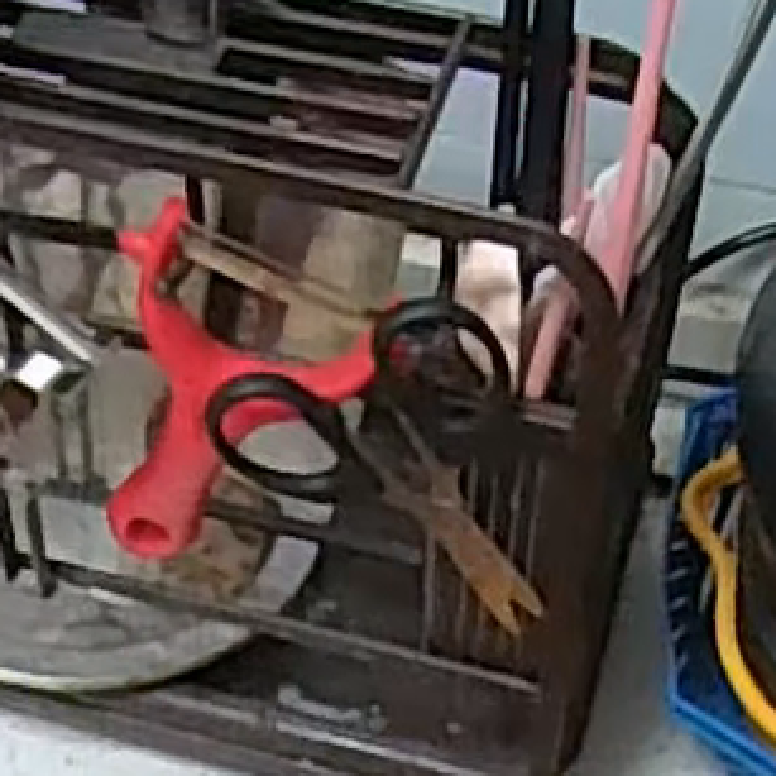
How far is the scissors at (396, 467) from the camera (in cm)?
44.8
